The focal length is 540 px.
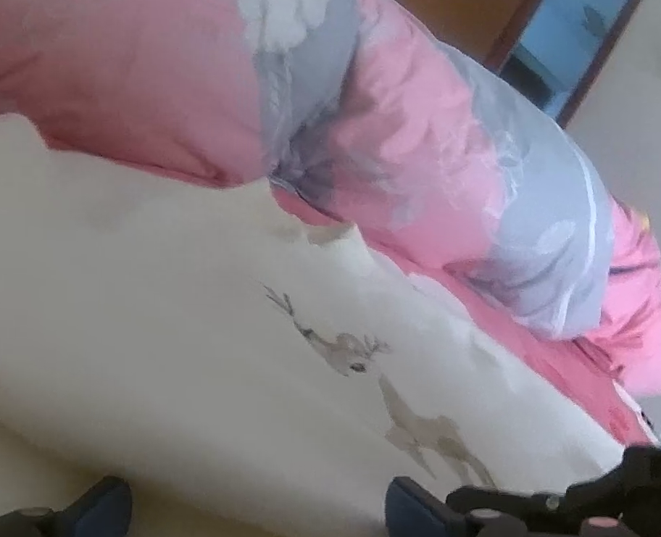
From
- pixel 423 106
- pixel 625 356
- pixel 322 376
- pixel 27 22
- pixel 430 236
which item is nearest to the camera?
pixel 322 376

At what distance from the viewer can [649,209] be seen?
170.8 cm

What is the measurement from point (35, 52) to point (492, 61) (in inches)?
113.43

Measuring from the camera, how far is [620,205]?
79.0cm

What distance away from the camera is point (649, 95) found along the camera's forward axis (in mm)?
1824

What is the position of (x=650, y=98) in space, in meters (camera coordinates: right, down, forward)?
(1.291, -0.727, 1.818)

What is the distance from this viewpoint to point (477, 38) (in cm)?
265.8

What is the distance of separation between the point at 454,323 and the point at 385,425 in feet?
0.808

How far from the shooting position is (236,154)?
0.507 m

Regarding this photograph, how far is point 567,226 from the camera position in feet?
2.100

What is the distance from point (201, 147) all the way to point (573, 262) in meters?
0.487

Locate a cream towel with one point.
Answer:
(137, 327)

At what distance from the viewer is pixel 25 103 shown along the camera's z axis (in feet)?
1.196

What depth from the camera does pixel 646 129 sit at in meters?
1.806

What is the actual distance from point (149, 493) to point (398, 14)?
536mm

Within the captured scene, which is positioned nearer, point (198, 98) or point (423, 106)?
point (198, 98)

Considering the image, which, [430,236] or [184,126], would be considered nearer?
[184,126]

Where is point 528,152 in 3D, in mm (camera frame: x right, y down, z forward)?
(237, -144, 607)
